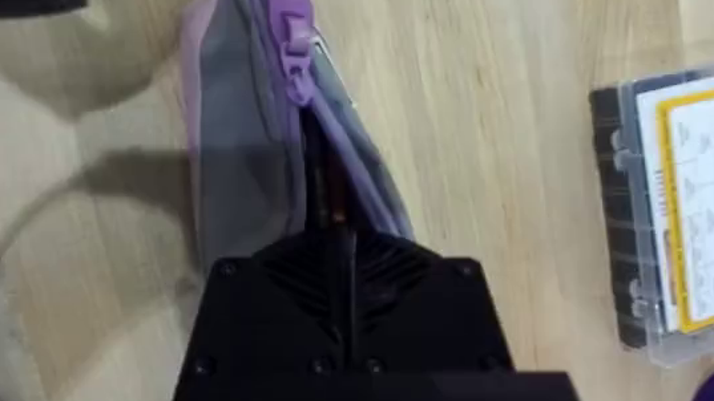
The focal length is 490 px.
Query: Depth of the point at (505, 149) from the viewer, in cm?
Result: 32
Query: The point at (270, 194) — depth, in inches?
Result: 9
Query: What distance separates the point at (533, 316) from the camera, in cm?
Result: 34
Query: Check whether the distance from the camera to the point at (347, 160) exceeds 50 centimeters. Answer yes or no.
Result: No
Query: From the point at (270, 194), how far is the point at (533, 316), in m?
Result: 0.22
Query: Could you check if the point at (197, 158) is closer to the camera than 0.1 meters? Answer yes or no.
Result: No
